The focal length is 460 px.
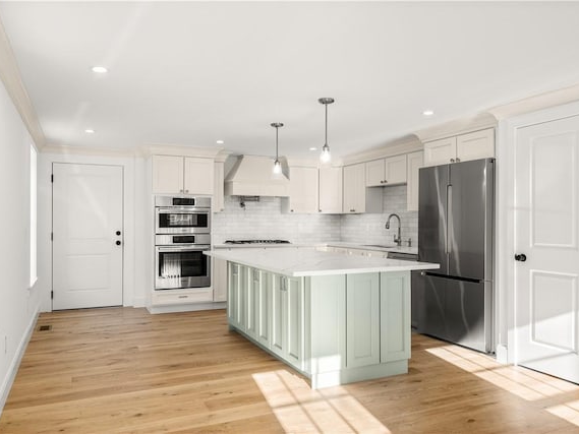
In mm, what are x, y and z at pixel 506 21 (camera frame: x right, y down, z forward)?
(1146, -1033, 2443)

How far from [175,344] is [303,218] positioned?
3.65m

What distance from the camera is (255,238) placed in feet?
24.4

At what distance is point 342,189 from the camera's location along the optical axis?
748cm

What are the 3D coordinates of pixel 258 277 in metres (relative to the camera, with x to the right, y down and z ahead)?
(-0.30, 0.59, 4.43)

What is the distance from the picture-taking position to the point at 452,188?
4.73m

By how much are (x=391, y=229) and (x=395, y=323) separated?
3.10 meters

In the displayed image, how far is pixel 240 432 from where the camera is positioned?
2763 mm

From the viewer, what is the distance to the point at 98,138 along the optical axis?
585 cm

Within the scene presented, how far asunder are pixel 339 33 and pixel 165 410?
2.64 m

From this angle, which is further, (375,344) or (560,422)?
(375,344)

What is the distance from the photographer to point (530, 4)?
225 cm

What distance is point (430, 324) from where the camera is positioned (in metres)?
4.98

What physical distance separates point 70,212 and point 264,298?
375cm

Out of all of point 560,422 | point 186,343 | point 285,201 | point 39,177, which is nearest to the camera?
point 560,422

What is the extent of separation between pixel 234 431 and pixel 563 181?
312 cm

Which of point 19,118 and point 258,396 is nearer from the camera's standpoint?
point 258,396

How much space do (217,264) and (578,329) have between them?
4536 mm

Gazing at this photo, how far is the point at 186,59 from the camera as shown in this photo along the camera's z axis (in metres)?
3.00

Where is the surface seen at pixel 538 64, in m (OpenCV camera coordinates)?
(1.67, -1.02, 3.10)

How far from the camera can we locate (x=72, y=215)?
656cm

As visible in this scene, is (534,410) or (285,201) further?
(285,201)

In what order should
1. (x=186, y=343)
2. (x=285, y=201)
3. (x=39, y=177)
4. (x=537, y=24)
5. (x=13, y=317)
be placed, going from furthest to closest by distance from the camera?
(x=285, y=201) → (x=39, y=177) → (x=186, y=343) → (x=13, y=317) → (x=537, y=24)
